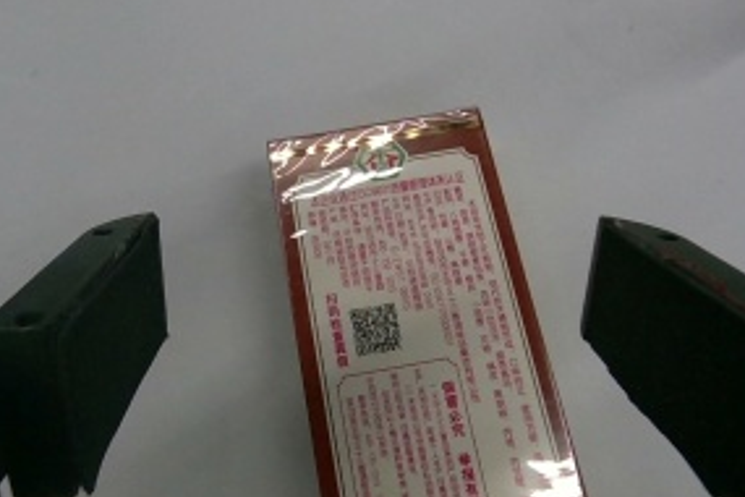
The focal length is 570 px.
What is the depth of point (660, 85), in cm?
18.1
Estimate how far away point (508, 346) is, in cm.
13.4
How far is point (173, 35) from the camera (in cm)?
19.5
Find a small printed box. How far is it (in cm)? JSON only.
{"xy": [427, 333], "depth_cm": 13.6}
